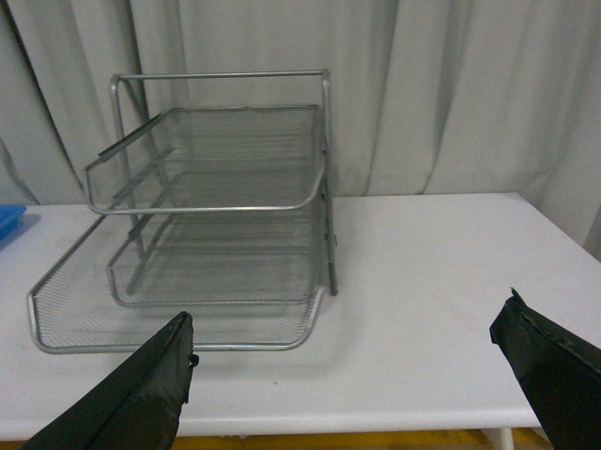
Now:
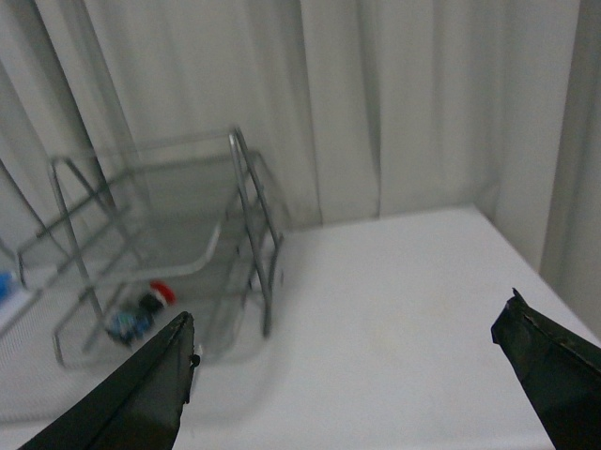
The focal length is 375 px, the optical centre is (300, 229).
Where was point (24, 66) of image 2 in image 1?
out of view
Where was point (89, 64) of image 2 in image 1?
out of view
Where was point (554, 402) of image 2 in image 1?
on the gripper
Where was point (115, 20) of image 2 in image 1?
out of view
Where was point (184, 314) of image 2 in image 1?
on the gripper
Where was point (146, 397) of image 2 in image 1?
on the gripper
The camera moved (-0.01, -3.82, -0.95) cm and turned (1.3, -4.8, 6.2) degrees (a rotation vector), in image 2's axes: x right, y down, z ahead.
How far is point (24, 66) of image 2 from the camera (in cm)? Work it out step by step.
Same point in image 1: out of view, so can't triangulate
Depth ≈ 56.6 cm
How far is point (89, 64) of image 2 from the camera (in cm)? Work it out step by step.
Same point in image 1: out of view, so can't triangulate
Depth ≈ 58.1 cm
